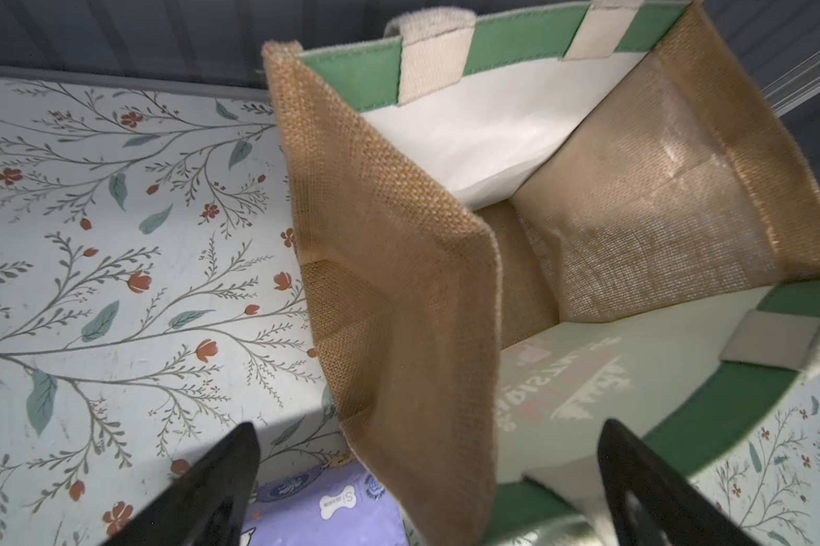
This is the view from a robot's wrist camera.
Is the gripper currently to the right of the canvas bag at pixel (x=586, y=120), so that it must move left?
Nope.
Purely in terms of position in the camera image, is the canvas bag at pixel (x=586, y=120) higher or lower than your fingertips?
The canvas bag at pixel (x=586, y=120) is higher in the camera image.
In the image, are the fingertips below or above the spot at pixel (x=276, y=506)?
The fingertips appear above the spot at pixel (x=276, y=506) in the image.
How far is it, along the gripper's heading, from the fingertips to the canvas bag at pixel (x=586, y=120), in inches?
I'd say 8.7 in.
